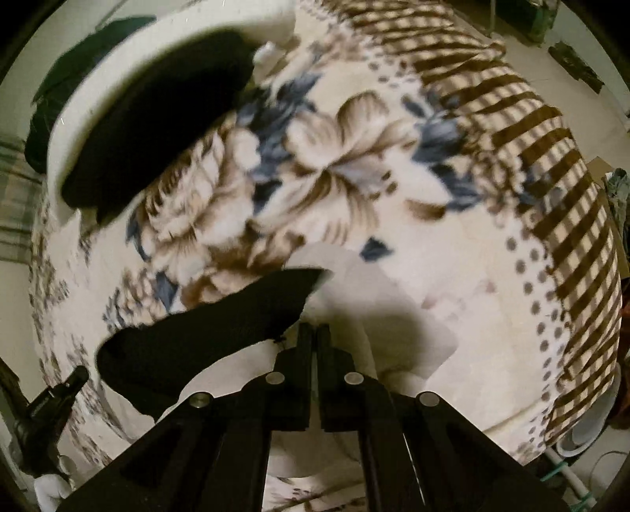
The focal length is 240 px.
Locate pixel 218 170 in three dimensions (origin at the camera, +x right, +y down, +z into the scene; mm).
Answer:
(-102, -106, 232)

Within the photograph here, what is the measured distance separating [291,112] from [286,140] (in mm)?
35

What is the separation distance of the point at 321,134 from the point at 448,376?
0.241 metres

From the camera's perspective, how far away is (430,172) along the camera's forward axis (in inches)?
6.93

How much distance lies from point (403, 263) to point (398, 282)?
0.015 m

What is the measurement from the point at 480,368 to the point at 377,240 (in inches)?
5.61

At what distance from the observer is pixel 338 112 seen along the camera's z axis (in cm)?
19.8

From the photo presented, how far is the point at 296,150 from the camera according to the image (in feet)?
0.681

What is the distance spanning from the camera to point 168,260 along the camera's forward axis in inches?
9.68

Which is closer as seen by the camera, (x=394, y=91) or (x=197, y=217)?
(x=394, y=91)

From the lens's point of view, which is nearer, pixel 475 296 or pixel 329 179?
pixel 475 296

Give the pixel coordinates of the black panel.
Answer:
(220,335)

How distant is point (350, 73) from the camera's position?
7.61 inches

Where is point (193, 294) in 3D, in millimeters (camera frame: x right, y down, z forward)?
(-126, 27, 234)

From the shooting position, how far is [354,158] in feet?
0.635

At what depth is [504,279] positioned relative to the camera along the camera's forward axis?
154 mm

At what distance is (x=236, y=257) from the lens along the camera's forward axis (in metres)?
0.220

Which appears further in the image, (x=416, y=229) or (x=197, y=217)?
(x=197, y=217)
